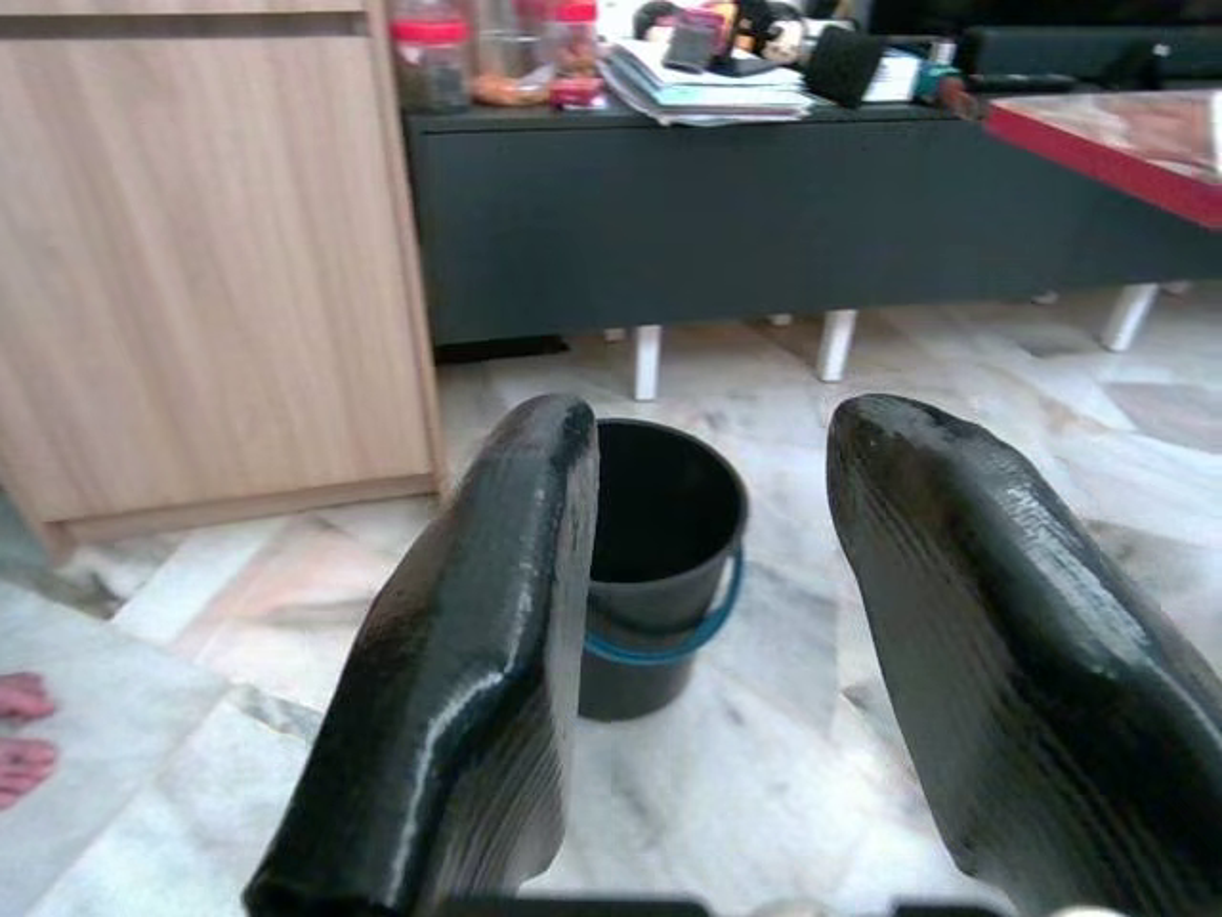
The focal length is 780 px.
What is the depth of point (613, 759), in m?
0.866
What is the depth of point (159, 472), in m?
1.030
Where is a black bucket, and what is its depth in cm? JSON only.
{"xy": [659, 610], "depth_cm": 76.6}
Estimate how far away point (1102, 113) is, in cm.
48.5
